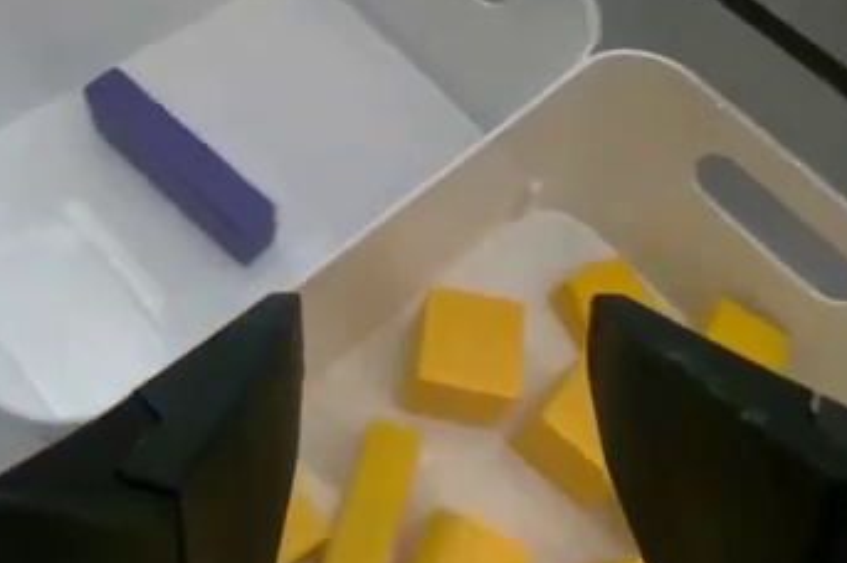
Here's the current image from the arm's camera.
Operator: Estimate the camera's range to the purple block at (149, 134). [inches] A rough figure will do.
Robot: 10 in.
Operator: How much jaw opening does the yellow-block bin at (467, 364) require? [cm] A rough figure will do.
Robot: 3 cm.
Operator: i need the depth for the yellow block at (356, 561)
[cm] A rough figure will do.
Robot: 20 cm.
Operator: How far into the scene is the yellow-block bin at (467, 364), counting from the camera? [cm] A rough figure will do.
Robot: 23 cm.
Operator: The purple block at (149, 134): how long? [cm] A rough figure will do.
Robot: 8 cm.
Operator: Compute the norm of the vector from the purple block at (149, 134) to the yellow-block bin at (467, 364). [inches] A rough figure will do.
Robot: 5 in.
